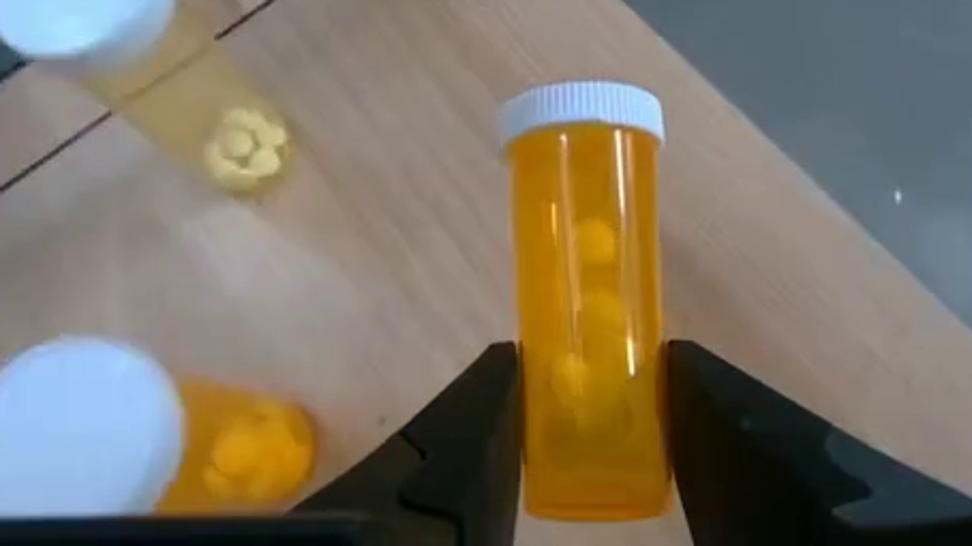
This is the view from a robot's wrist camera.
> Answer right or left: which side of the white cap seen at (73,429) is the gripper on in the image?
right
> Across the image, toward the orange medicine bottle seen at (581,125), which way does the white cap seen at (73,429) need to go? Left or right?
right
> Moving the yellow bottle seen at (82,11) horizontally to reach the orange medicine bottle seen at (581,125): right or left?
right
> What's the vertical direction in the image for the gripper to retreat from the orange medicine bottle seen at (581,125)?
down
